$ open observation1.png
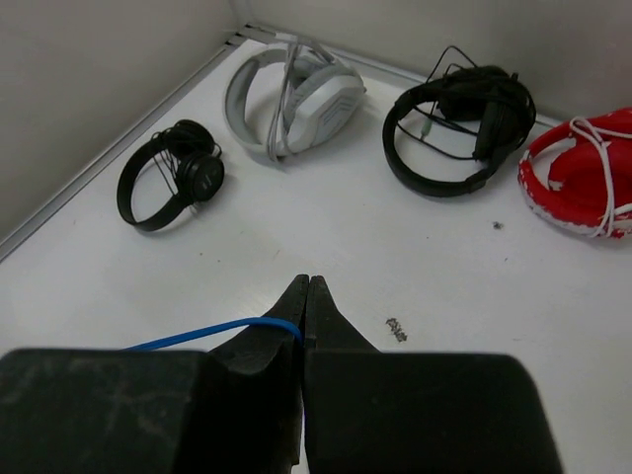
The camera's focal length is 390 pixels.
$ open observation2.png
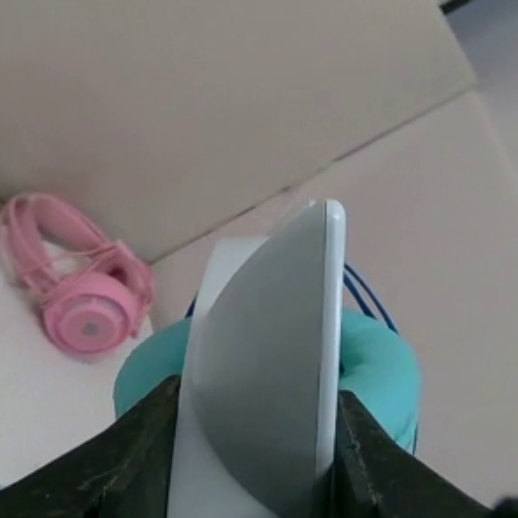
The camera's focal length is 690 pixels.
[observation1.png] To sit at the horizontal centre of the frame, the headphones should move left.
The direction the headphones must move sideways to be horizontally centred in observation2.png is right.
